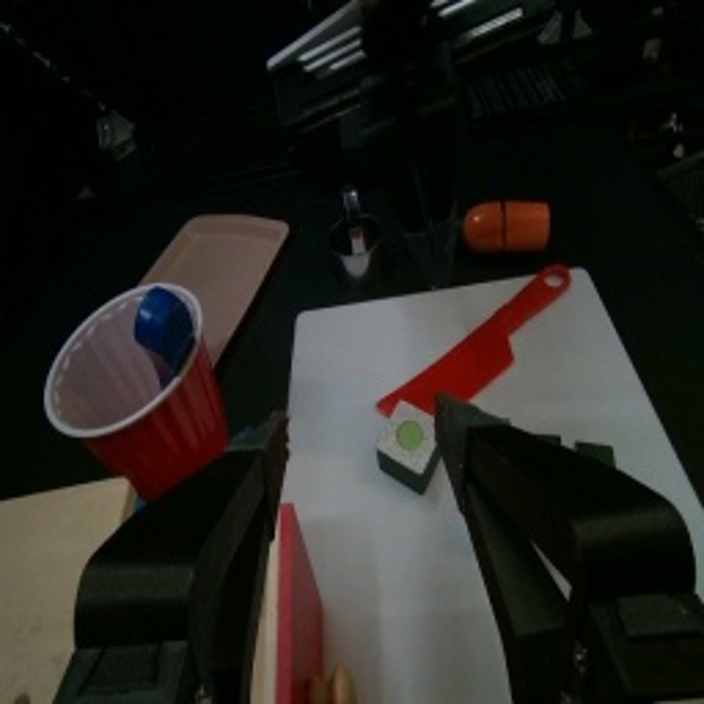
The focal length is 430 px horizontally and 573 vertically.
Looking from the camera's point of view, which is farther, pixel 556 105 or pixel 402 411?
pixel 556 105

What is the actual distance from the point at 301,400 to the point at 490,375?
15.4 cm

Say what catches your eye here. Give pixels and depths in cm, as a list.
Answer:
- blue knife [160,325]: 19.3 cm
- red knife [490,345]: 34.7 cm

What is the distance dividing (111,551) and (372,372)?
287 mm

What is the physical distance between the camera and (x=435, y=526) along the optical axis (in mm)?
277

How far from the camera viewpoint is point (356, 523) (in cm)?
28.7

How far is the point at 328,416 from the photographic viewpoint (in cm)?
33.9

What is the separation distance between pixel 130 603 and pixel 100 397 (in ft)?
0.823

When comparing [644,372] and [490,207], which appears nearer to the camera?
[644,372]

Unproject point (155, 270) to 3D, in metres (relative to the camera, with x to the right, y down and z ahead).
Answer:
(-0.225, -0.077, 0.482)

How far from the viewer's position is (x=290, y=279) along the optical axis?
444mm

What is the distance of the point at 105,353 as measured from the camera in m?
0.288

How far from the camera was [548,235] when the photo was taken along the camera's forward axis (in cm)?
38.7

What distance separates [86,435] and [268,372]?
0.170 m

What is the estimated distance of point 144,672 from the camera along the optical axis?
6.8 cm

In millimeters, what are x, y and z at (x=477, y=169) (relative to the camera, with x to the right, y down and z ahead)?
(147, -169, 498)

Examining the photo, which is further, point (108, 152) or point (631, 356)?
point (108, 152)

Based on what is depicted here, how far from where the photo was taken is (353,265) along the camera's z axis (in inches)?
15.95
